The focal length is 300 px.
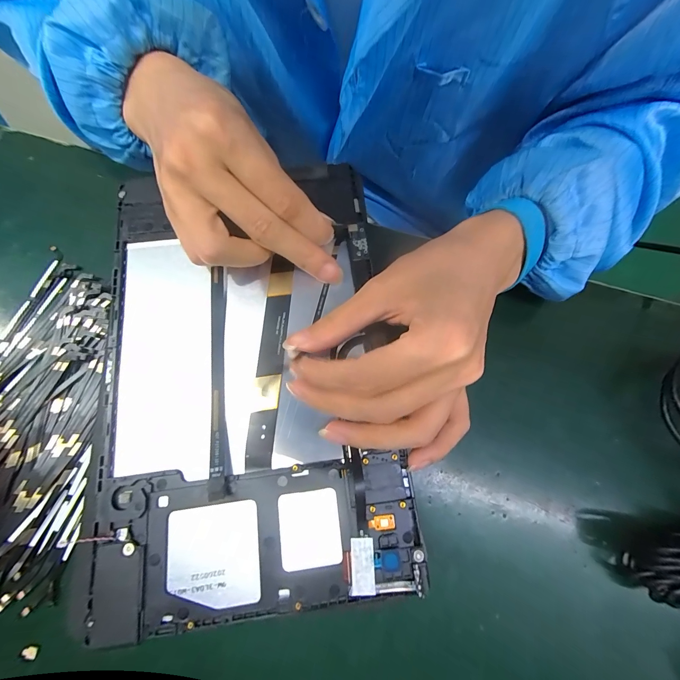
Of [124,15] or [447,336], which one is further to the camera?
[124,15]

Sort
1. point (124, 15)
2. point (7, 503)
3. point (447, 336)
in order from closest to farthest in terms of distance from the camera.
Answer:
point (447, 336)
point (124, 15)
point (7, 503)

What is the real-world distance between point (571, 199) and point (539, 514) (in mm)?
191

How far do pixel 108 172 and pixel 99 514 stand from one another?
10.70 inches

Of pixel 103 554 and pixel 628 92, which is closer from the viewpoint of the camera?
pixel 103 554

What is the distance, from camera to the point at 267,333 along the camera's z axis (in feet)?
0.555

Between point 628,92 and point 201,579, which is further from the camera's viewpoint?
point 628,92

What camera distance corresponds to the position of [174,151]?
13.5 cm

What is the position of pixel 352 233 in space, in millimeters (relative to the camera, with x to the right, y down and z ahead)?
(8, -65, 185)

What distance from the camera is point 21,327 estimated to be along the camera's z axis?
0.724ft

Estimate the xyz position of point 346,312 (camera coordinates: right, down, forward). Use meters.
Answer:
(0.003, -0.014, 0.155)

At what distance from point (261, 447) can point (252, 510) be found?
29 millimetres

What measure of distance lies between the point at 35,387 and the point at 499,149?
424 millimetres

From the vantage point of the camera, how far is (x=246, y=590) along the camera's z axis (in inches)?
5.30

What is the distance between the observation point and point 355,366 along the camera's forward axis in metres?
0.130

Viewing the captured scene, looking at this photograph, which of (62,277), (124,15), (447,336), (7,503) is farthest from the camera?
(62,277)

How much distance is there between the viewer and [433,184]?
330 mm

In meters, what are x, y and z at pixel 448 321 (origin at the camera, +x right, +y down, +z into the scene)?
(0.044, -0.008, 0.123)

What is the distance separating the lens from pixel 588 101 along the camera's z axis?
0.693ft

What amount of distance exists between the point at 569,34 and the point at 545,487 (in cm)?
28.6

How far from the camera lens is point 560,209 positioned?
0.173 meters

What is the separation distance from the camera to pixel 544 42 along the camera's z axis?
0.197m

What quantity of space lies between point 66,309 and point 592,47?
1.294ft
